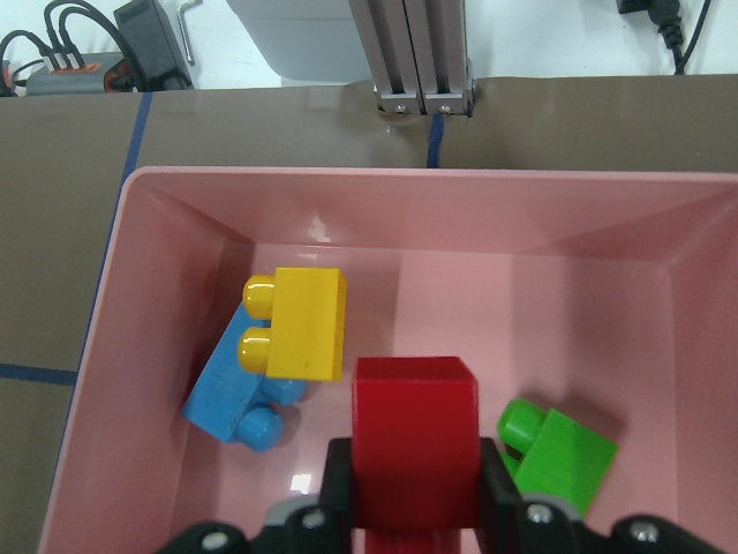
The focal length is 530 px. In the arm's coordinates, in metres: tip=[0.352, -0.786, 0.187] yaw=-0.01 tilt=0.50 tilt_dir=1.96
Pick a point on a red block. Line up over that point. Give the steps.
Red block: pixel (416, 462)
Where the gripper would land: (412, 474)
Offset right in the picture ≈ 0.005 m
Offset up in the picture ≈ 0.003 m
Picture right, in the arm's axes = (cos(yaw), sin(yaw)) = (cos(-0.01), sin(-0.01)) = (1.000, -0.010)
Picture up, in the arm's axes = (-sin(yaw), cos(yaw)) = (0.010, 1.000)
Move = offset right · picture right + offset up · picture up = 0.005 · (1.000, -0.010) + 0.003 · (0.010, 1.000) = (0.005, 0.003) m
New position = tip + move = (0.352, -0.786) + (0.005, 0.003) = (0.357, -0.783) m
Distance to move = √(0.005² + 0.003²) = 0.006 m
Lined up to begin with (within 0.02 m)? 0.006 < 0.02, so yes
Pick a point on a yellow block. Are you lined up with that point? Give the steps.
Yellow block: pixel (303, 299)
Where the gripper would land: (412, 474)
Offset right in the picture ≈ -0.074 m
Offset up in the picture ≈ 0.095 m
Picture right, in the arm's axes = (cos(yaw), sin(yaw)) = (cos(-0.01), sin(-0.01)) = (1.000, -0.010)
Picture up, in the arm's axes = (-sin(yaw), cos(yaw)) = (0.010, 1.000)
Move = offset right · picture right + offset up · picture up = -0.074 · (1.000, -0.010) + 0.095 · (0.010, 1.000) = (-0.073, 0.096) m
New position = tip + move = (0.352, -0.786) + (-0.073, 0.096) = (0.279, -0.690) m
Distance to move = √((-0.073)² + 0.096²) = 0.121 m
Lined up (within 0.02 m)? 0.121 ≥ 0.02, so no
